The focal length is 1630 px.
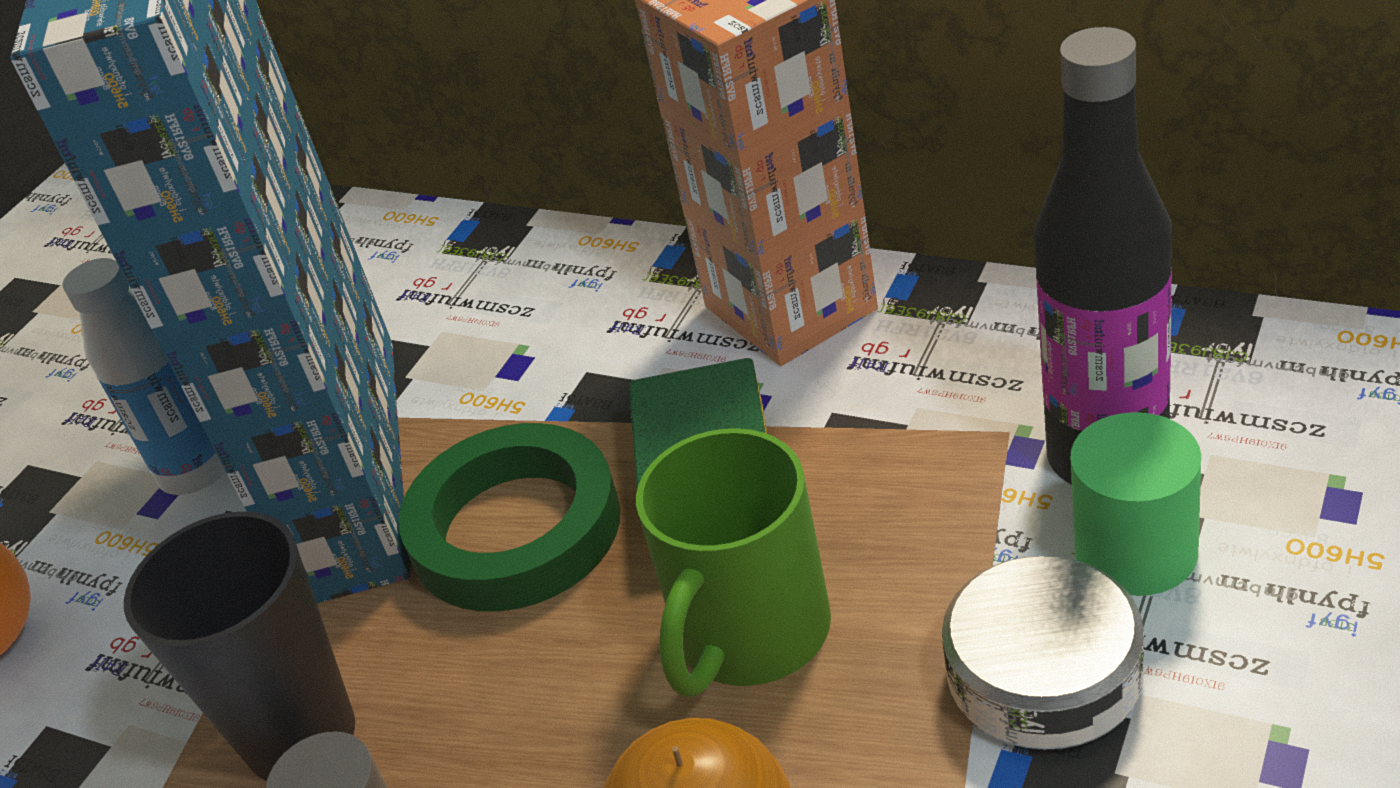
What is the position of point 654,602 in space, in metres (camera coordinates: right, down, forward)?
(-0.022, 0.102, 0.795)

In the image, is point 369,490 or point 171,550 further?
point 369,490

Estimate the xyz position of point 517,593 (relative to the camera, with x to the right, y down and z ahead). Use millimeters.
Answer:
(-90, 98, 801)

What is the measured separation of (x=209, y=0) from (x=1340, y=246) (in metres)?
0.693

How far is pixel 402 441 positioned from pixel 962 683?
0.373 meters

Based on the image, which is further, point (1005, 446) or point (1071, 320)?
point (1005, 446)

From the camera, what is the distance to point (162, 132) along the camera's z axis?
0.656 m

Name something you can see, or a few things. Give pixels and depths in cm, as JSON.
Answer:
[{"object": "mug", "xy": [740, 584], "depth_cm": 70.1}, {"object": "cup", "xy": [255, 660], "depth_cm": 68.8}]

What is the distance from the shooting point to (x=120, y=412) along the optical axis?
88.6 cm

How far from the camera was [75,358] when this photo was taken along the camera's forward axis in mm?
1042

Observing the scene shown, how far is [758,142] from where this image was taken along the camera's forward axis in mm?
820

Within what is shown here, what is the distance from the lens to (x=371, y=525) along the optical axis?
80.9 centimetres

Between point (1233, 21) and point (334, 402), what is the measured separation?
1.848 feet

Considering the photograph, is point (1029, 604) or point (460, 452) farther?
point (460, 452)

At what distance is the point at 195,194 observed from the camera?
2.217ft

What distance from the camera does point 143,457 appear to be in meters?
0.911

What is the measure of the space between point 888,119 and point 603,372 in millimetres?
302

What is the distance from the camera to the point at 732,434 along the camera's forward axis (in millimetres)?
739
